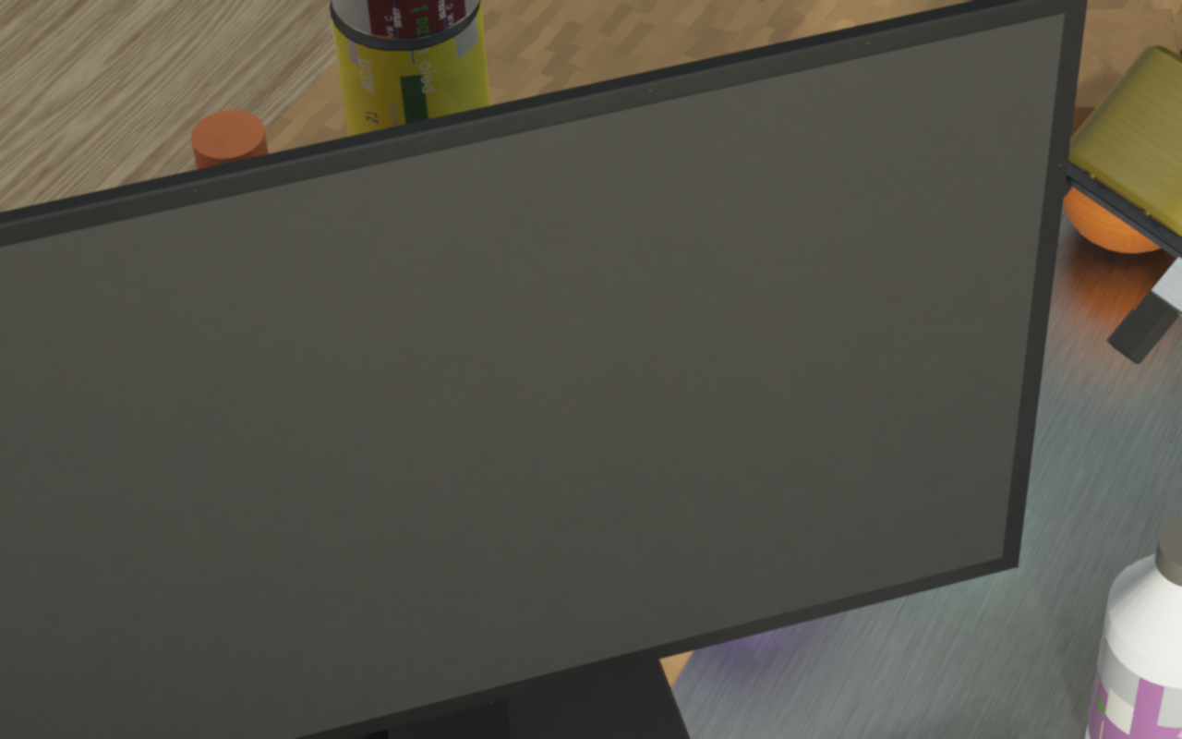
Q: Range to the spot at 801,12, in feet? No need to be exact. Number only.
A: 5
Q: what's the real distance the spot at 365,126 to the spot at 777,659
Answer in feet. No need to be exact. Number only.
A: 1
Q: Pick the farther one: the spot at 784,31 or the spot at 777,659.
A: spot at 784,31
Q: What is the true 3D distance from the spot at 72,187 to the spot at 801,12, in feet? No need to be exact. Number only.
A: 5
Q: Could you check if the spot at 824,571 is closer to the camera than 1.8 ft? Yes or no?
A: No
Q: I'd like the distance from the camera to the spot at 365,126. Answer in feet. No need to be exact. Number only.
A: 4
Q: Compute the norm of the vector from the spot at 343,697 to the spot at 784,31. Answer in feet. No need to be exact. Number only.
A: 2
